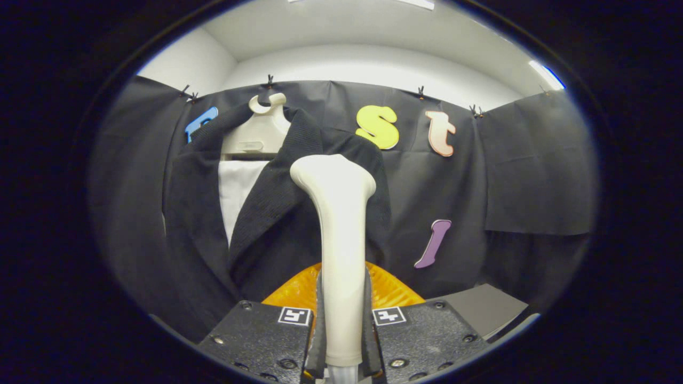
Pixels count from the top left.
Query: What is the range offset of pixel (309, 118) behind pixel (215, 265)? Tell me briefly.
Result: Pixel (309, 118) sits 7.2 cm further back.
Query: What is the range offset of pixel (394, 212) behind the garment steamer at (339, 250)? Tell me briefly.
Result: Pixel (394, 212) sits 55.8 cm further back.
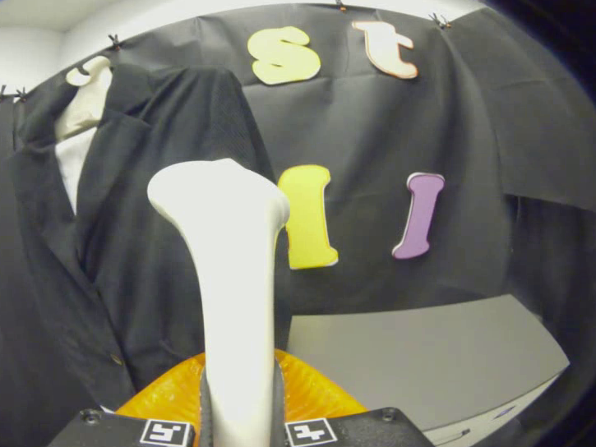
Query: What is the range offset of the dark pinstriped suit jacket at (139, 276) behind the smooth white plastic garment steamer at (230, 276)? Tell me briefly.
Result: The dark pinstriped suit jacket at (139, 276) sits 13.5 cm further back.
